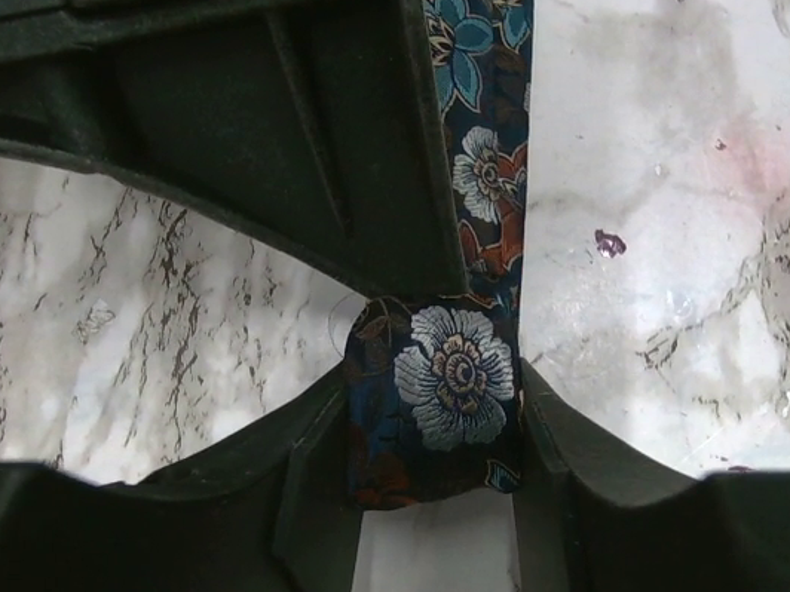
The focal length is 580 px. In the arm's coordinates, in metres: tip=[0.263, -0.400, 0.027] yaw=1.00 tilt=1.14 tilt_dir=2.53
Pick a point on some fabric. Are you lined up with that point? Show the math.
Fabric: at (434, 370)
Going straight down, the gripper lands at: (437, 372)
Offset right in the image ≈ -0.002 m
Offset up in the image ≈ -0.005 m
Image right, in the arm's axes = (cos(yaw), sin(yaw)) = (cos(1.00), sin(1.00)) = (0.540, 0.841)
Image up, in the arm's axes = (-sin(yaw), cos(yaw)) = (-0.841, 0.540)
Move = offset right · image right + offset up · image up = -0.002 · (0.540, 0.841) + (-0.005) · (-0.841, 0.540) = (0.003, -0.004) m
Target = tip + move = (0.263, -0.400) + (0.003, -0.004) = (0.266, -0.404) m
Length of the move = √(0.003² + (-0.004)²) = 0.005 m
Lined up (within 0.02 m)? 0.005 < 0.02, so yes
